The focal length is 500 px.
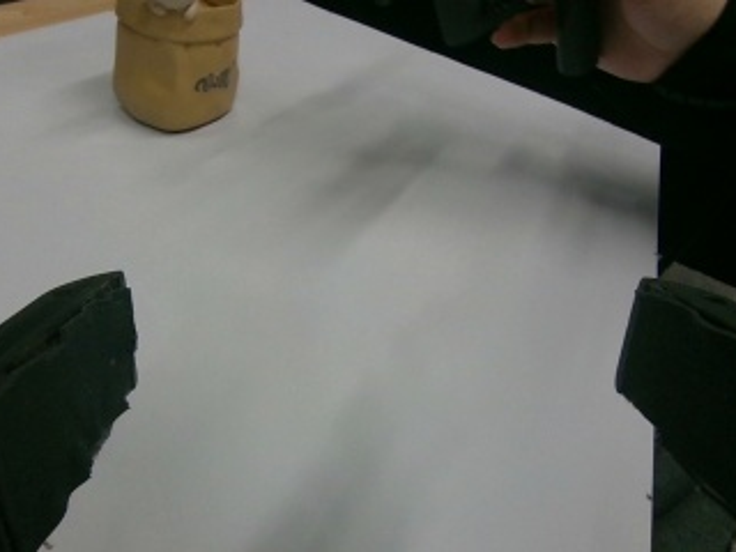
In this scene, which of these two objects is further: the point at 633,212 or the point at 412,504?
the point at 633,212

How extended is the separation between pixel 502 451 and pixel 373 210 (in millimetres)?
164

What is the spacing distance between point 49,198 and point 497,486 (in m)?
0.262

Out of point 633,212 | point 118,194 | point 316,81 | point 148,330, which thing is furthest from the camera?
point 316,81

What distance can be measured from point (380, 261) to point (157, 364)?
13.5 cm

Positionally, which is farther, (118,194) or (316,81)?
(316,81)

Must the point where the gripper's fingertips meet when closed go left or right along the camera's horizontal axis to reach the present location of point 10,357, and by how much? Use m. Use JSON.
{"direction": "left", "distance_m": 0.046}

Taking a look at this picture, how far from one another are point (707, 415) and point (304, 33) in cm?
52.0

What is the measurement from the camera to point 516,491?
20.8cm

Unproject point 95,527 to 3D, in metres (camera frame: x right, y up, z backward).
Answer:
(-0.090, -0.083, -0.156)

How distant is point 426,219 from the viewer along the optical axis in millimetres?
328

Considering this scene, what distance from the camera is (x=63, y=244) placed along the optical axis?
0.236 m

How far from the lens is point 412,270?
28.9 centimetres

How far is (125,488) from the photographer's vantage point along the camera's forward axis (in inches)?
6.59

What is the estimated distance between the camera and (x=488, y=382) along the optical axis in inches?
9.66

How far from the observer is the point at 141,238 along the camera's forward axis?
0.252 meters

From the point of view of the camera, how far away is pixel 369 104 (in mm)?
426

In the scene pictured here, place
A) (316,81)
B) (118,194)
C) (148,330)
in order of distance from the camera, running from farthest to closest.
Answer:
1. (316,81)
2. (118,194)
3. (148,330)

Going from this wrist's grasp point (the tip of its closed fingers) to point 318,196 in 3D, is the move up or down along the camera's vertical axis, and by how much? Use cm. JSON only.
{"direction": "up", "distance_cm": 5.8}

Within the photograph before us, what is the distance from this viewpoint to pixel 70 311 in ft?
0.234

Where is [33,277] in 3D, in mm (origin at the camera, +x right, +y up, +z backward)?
(-154, -1, -217)

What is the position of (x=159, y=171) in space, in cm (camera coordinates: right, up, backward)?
(-12.7, 6.4, -29.5)

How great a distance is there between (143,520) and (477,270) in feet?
0.713

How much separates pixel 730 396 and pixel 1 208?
29.7cm

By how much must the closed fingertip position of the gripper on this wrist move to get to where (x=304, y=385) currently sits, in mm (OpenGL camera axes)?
(-28, -40, -103)

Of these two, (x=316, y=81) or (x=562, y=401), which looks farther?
(x=316, y=81)

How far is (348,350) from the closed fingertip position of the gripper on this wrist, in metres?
0.125
